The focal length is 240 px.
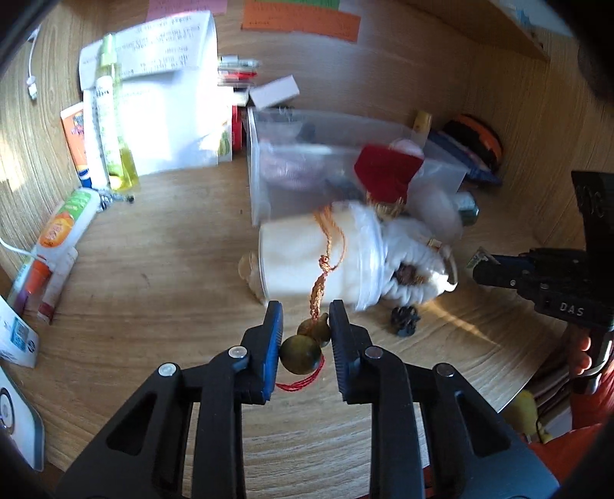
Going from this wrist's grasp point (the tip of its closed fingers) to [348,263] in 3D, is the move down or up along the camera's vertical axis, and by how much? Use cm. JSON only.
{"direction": "up", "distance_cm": 2.8}

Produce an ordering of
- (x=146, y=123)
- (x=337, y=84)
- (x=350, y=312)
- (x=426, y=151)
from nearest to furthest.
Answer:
1. (x=350, y=312)
2. (x=146, y=123)
3. (x=426, y=151)
4. (x=337, y=84)

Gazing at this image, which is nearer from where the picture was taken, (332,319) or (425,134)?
(332,319)

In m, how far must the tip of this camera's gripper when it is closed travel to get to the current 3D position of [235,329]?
0.050

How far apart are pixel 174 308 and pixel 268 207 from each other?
0.120 meters

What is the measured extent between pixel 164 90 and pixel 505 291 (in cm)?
46.9

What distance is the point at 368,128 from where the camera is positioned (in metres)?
0.327

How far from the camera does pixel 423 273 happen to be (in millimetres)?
153

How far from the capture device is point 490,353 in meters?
0.139

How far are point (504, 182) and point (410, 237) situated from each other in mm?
426

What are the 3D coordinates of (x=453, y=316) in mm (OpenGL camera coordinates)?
(122, -55, -165)

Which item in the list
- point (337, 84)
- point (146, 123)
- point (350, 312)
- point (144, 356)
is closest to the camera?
point (144, 356)

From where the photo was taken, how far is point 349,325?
9.3cm

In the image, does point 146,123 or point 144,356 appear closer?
point 144,356

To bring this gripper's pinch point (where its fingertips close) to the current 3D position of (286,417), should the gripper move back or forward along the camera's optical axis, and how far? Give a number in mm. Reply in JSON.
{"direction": "back", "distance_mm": 25}

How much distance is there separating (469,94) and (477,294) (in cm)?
52.8

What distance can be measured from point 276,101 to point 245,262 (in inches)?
10.67

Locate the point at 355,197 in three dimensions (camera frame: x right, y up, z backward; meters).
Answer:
(0.049, 0.053, -0.232)

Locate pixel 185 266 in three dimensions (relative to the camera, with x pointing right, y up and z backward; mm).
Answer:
(-97, -14, -171)

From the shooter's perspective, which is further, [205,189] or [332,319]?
[205,189]

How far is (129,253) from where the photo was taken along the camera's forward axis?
0.560 feet

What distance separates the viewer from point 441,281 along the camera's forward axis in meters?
0.151

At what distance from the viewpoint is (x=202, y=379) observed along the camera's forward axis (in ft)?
0.217

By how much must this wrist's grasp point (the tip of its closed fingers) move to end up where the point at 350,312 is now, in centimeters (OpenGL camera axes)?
(3.1, -0.9, -3.2)

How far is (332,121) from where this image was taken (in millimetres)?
311

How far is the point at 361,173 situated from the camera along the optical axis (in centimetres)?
18.3

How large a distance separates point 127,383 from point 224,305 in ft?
0.296
